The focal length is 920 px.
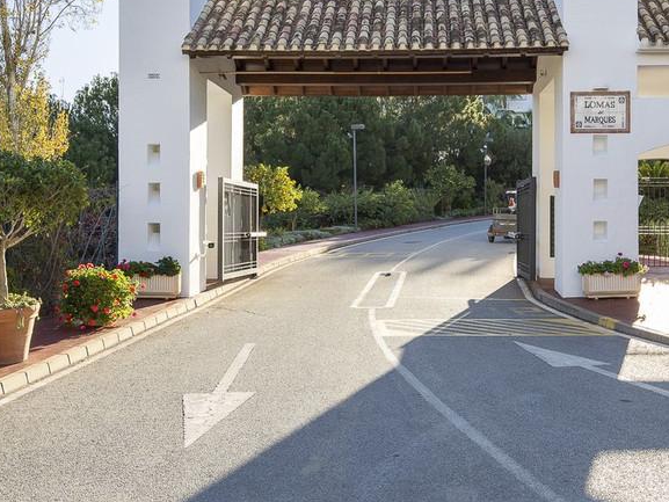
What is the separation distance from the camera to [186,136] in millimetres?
18123

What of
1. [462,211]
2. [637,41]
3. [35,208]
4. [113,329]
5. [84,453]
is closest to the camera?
[84,453]

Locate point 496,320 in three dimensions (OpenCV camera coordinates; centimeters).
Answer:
(277, 117, 1560)

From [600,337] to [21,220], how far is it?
27.2 ft

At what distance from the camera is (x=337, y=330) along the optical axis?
1450cm

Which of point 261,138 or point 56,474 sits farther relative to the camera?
point 261,138

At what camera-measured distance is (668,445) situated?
7386 mm

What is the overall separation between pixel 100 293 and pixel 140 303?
3667 millimetres

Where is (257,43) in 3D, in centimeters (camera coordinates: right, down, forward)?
(-150, -410, 1795)

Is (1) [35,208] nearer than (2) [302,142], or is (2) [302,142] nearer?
(1) [35,208]

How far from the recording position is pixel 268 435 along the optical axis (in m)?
8.03

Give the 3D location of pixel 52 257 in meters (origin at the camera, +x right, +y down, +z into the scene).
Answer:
(-5.01, 0.10, 16.71)

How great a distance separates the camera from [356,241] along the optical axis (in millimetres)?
39540

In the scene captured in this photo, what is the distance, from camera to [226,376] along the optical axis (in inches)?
427

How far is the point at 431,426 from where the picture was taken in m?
8.20

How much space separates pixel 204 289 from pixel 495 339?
811 cm

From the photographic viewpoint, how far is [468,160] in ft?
205

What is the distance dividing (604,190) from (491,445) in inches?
454

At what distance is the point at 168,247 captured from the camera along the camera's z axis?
59.8ft

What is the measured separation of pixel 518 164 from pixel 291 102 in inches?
794

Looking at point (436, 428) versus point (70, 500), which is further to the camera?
point (436, 428)

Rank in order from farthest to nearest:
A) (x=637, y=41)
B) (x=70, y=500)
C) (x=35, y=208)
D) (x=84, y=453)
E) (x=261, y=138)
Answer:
(x=261, y=138) > (x=637, y=41) > (x=35, y=208) > (x=84, y=453) > (x=70, y=500)

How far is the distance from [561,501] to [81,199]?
24.4 ft
